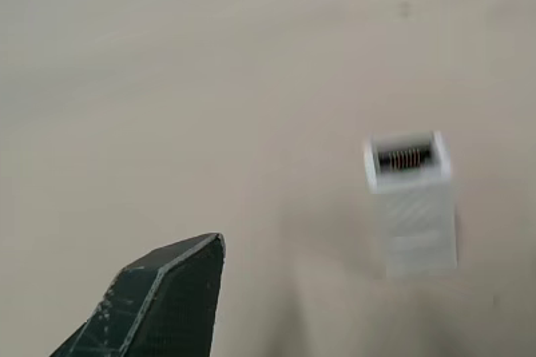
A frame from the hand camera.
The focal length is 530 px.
Q1. Could you tell me the width of the white coupler at (411, 199)?
A1. roughly 0.018 m

Q2. What is the distance between the camera and the white coupler at (411, 199)?
A2. roughly 0.120 m

Q3. How long is the white coupler at (411, 199) please?
A3. roughly 0.034 m

